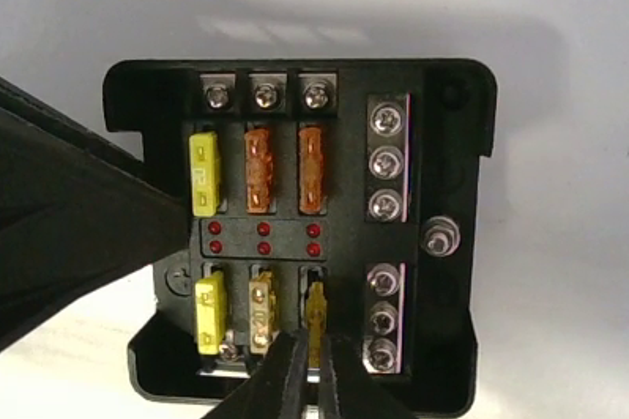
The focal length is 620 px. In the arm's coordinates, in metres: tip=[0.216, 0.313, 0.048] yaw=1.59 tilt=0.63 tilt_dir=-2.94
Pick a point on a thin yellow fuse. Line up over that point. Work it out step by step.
Thin yellow fuse: at (205, 163)
Where the gripper would land: (311, 324)
Offset right in the image: about -0.023 m
Offset up in the image: about 0.042 m
Image right, in the arm's axes = (cos(yaw), sin(yaw)) = (cos(1.59), sin(1.59)) = (-0.019, 1.000)
Image up, in the arm's axes = (-sin(yaw), cos(yaw)) = (-1.000, -0.019)
Move = offset right * image right + offset up * image up = -0.023 * (-0.019, 1.000) + 0.042 * (-1.000, -0.019) = (-0.042, -0.024) m
Goal = tip + move = (0.216, 0.313) + (-0.042, -0.024) = (0.174, 0.289) m
Distance to move = sqrt((-0.042)^2 + (-0.024)^2) = 0.048 m
Lined up before moving (within 0.02 m)? 0.048 >= 0.02, so no
